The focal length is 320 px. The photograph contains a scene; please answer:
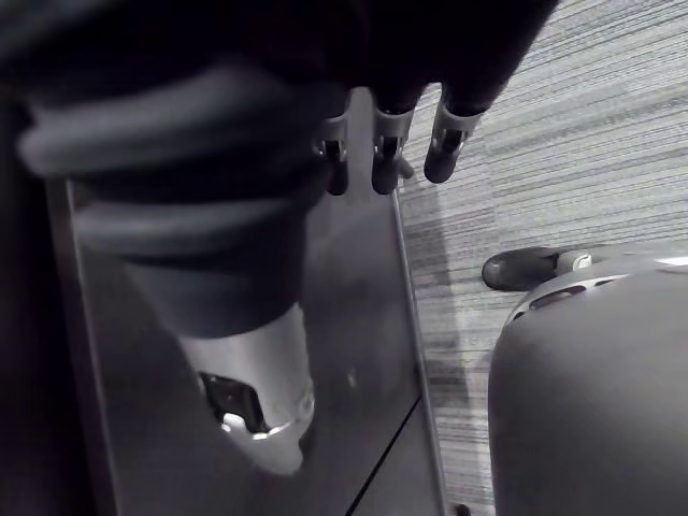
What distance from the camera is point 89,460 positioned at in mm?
99

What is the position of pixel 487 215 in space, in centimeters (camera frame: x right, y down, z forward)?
(29.3, -10.3, 62.3)

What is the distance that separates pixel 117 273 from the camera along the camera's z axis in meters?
0.11

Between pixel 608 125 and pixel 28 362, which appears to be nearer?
pixel 28 362

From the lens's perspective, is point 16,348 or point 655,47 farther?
point 655,47

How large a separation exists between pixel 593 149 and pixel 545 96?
128mm

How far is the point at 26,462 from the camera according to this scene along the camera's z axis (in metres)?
0.09

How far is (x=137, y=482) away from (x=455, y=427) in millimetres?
677

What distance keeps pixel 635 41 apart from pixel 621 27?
3.4cm

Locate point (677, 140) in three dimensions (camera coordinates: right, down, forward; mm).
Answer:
(529, -198, 487)

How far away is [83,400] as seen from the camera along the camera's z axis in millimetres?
100

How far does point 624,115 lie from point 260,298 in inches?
27.96

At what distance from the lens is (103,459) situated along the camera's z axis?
0.334 ft

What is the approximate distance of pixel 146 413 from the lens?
0.11 m

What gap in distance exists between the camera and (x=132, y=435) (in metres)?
0.11

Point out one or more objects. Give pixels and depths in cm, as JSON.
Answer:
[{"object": "striped floor", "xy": [559, 140], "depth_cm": 56.5}]

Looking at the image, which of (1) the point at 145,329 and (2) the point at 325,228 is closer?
(1) the point at 145,329

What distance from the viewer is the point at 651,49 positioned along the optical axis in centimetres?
50.1
